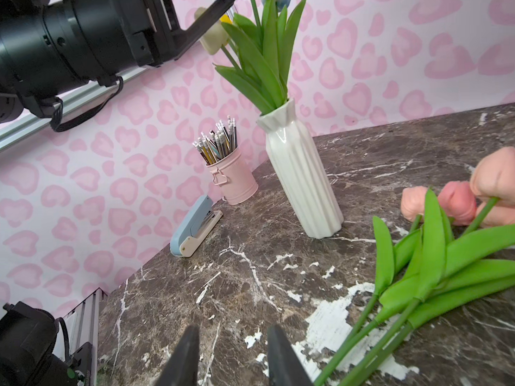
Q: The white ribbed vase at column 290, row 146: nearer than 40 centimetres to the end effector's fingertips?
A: Yes
